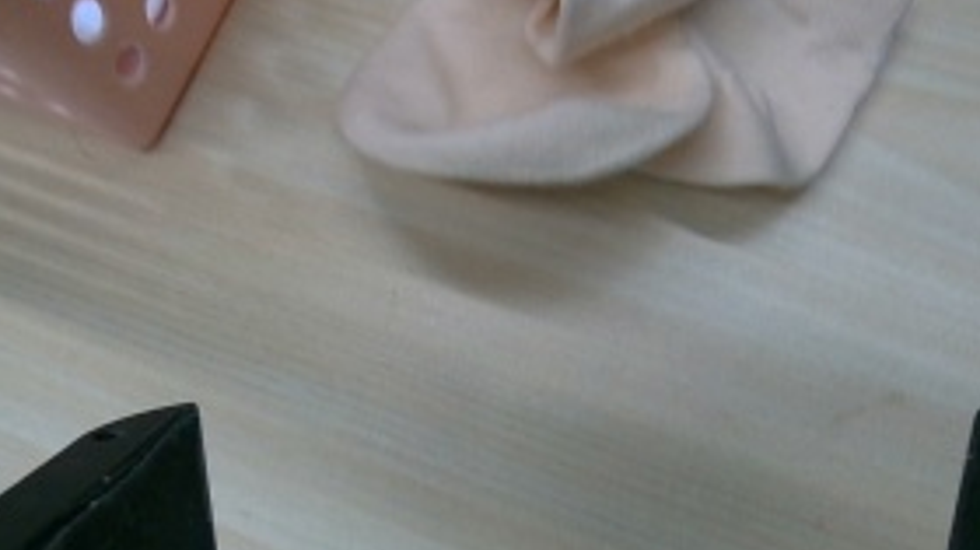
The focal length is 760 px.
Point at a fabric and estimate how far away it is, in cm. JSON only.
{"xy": [750, 43], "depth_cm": 17.6}
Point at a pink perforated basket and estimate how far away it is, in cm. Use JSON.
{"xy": [75, 40], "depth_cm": 15.2}
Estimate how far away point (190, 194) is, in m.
0.19
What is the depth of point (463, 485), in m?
0.17
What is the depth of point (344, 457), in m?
0.17
